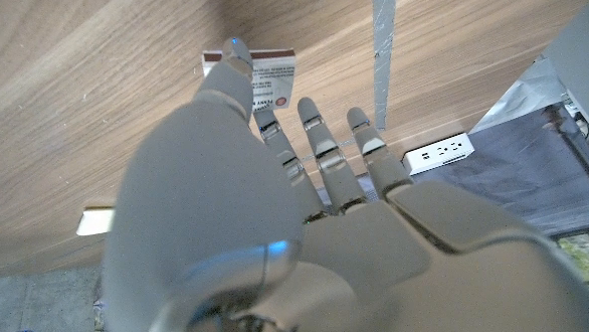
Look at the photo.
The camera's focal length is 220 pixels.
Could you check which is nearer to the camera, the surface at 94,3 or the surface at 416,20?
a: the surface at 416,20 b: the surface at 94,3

b

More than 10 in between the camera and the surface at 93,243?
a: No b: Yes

b

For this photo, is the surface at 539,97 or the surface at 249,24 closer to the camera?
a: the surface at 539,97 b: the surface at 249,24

b

